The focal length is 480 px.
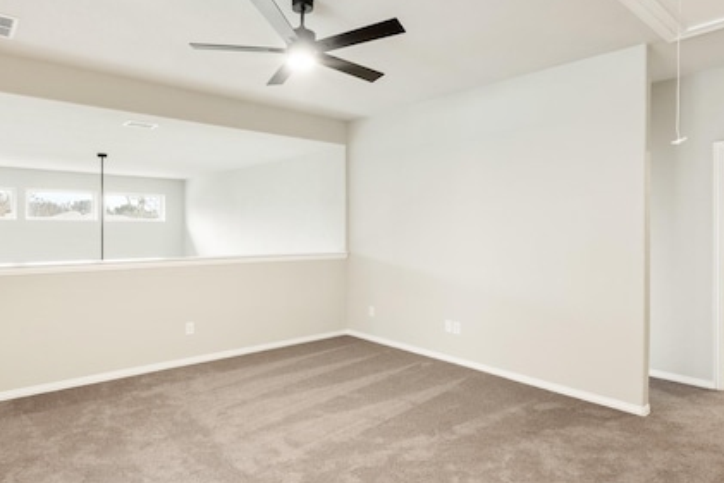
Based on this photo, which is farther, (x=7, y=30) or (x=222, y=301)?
(x=222, y=301)

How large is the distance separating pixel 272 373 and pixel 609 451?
2.67 metres

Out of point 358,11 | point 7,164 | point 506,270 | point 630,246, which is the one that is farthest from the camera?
point 7,164

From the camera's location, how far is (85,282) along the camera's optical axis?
13.1ft

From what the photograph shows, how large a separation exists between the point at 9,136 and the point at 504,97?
18.3 feet

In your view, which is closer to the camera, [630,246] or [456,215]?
[630,246]

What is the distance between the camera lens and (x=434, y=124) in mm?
5011

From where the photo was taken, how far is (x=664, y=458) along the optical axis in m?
3.01

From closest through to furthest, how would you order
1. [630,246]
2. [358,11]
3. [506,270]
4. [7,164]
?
1. [358,11]
2. [630,246]
3. [506,270]
4. [7,164]

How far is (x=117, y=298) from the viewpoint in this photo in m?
4.18

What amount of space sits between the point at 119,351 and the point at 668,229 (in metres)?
5.05

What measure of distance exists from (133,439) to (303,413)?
115 centimetres

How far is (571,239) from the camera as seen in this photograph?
405 centimetres

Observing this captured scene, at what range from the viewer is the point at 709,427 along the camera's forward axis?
3.50 meters

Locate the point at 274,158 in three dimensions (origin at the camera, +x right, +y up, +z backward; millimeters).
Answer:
(-1366, 1267, -7220)

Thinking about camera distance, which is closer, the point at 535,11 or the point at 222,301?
the point at 535,11

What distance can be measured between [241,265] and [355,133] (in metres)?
2.14

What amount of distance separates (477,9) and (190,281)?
3.47 meters

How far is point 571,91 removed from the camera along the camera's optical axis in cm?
400

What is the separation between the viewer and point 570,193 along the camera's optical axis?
4062 millimetres

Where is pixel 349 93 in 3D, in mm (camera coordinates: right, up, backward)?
(-135, 1455, -4682)

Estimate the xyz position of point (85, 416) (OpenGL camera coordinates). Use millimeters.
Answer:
(-1987, -1253, -3294)

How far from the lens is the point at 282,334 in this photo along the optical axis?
5.42 m
